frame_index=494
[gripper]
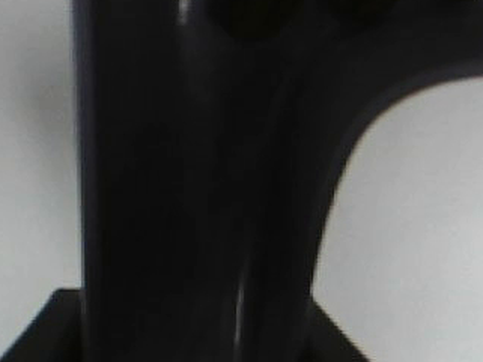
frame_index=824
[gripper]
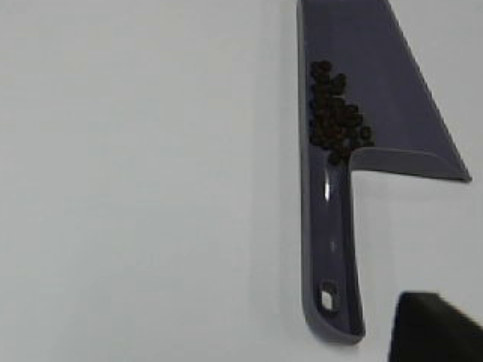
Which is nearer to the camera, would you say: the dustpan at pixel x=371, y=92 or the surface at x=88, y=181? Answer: The surface at x=88, y=181
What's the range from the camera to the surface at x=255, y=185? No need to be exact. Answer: 0.47 metres
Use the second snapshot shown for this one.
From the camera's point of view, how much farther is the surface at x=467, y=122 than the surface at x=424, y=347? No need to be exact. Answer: 0.43 metres
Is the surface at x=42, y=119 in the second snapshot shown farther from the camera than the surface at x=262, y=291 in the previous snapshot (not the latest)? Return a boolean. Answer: True
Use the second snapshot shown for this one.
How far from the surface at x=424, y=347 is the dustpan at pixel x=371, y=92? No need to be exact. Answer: 0.44 metres
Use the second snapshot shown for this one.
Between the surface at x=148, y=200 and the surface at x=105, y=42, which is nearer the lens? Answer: The surface at x=148, y=200
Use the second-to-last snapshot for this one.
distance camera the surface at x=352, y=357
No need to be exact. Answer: 0.10 metres
